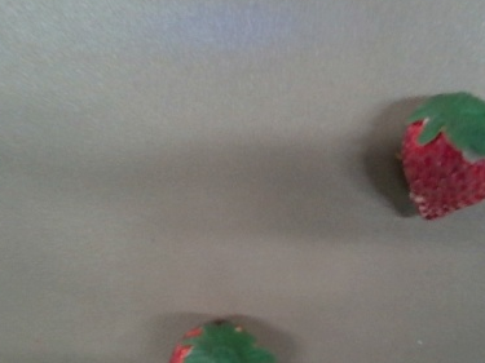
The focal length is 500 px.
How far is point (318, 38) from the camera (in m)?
0.143
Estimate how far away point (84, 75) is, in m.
0.142
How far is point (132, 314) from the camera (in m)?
0.166
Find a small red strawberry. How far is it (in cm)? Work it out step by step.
Pixel: (462, 140)
Edge pixels: (438, 96), (480, 200)
Size in pixels = sqrt((480 - 438)^2 + (200 - 96)^2) = 112 px
Physical size ≈ 3.0 cm
Depth = focal length * physical size / size in pixels = 500 * 3.0 / 112 = 13.4 cm
